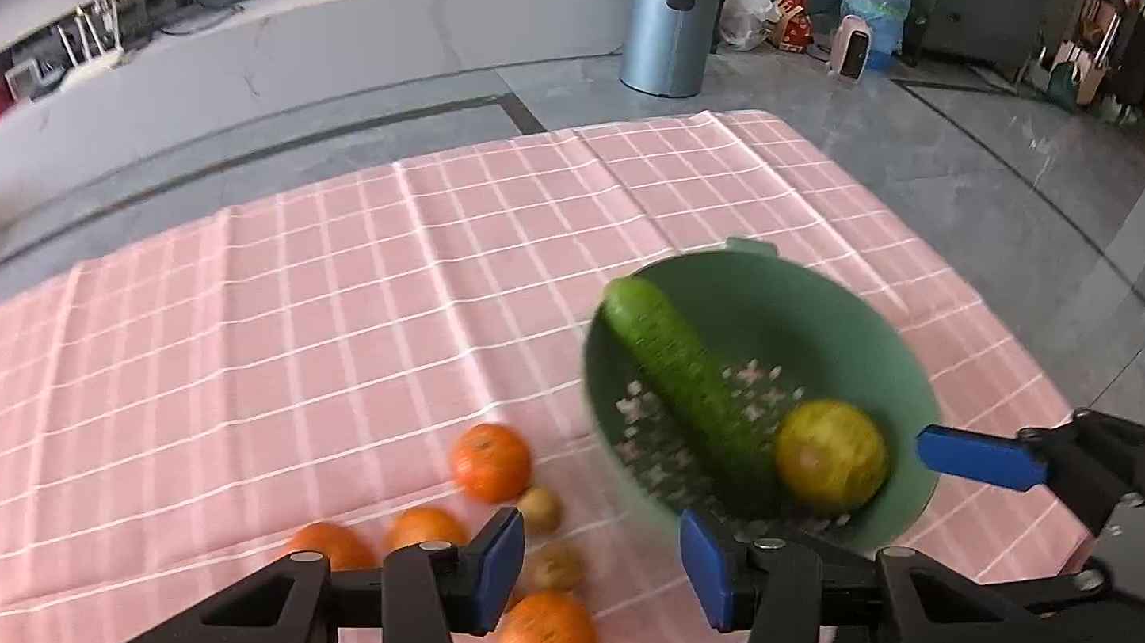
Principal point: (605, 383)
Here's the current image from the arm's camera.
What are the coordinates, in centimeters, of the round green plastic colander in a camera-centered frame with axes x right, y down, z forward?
[12.2, -2.8, 36.9]
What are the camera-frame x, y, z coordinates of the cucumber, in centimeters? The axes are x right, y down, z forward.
[4.1, -0.2, 29.4]
